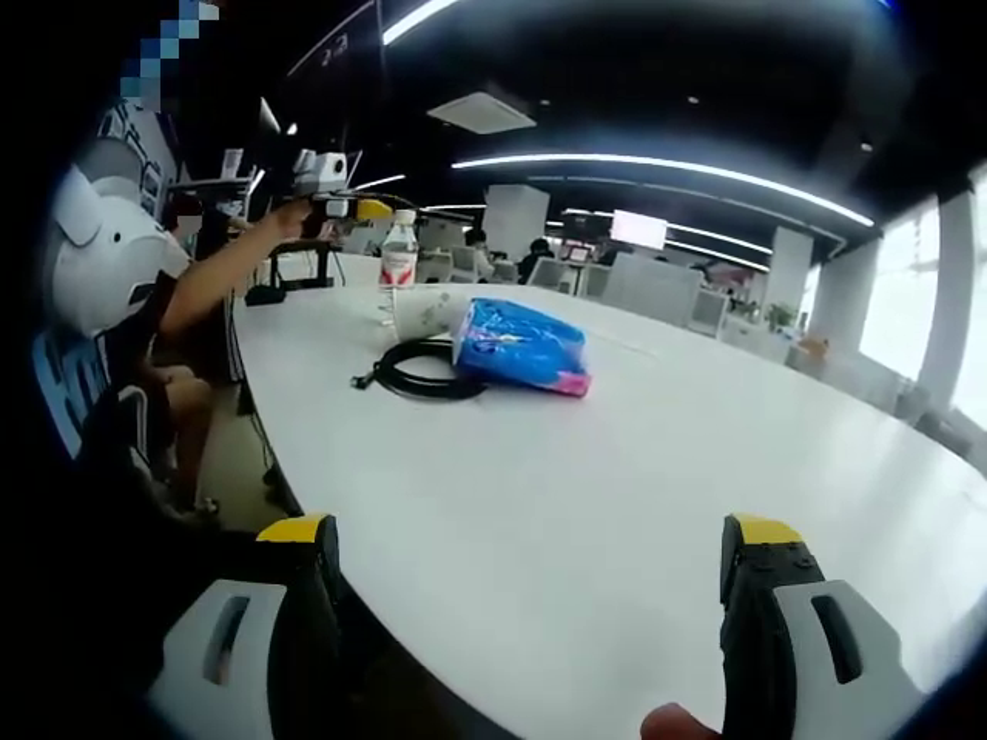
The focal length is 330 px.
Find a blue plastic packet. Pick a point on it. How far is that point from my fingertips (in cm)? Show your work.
Where the fingertips would meet: pixel (549, 510), depth ≈ 12.8 cm
Blue plastic packet: pixel (505, 339), depth ≈ 31.4 cm
Forward = object depth − fingertip depth = 31.4 − 12.8 = 18.6 cm
Right of the fingertips ≈ -2.7 cm
Down from the fingertips ≈ -9.2 cm
Total distance = √(forward² + right² + down²) = √(18.6² + (-2.7)² + (-9.2)²) = 20.9 cm
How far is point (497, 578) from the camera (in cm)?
12.9
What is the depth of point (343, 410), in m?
0.234
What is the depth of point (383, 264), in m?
0.488
